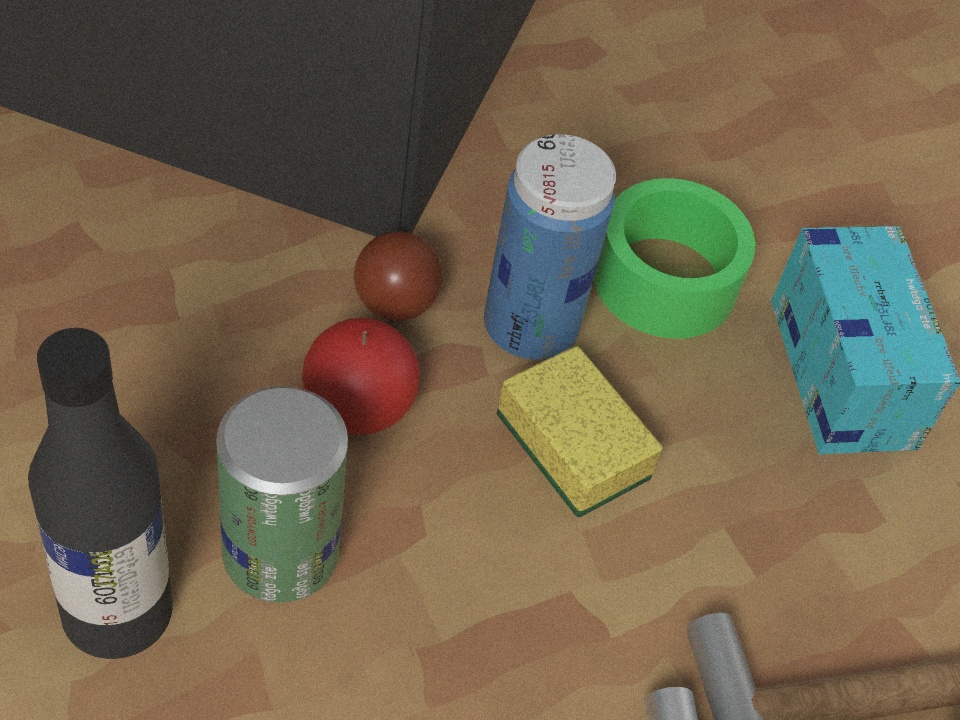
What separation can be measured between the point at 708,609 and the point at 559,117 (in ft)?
1.326

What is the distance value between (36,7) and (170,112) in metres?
0.105

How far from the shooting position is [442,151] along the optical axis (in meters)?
1.006

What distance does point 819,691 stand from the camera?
801mm

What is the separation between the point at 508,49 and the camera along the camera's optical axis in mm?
1119

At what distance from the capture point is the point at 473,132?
1066 millimetres

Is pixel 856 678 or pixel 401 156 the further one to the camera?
pixel 401 156

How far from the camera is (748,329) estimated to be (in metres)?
0.984

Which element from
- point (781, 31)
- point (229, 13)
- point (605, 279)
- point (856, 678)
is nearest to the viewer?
point (856, 678)

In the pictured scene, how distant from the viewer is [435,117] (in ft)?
3.100

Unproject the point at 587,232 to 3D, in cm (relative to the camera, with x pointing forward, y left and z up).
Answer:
(84.9, -6.2, 7.3)

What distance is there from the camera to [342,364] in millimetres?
852

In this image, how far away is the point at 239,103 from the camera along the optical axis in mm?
943

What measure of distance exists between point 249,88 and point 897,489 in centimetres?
47.7

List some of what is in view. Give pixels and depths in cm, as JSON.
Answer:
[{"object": "ball", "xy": [398, 276], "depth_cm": 91.1}, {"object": "sponge", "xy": [578, 430], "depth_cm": 87.4}]

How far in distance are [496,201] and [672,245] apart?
0.412ft

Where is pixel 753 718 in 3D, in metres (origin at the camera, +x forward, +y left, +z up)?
(0.786, -0.146, -0.191)

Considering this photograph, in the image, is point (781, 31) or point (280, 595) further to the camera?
point (781, 31)
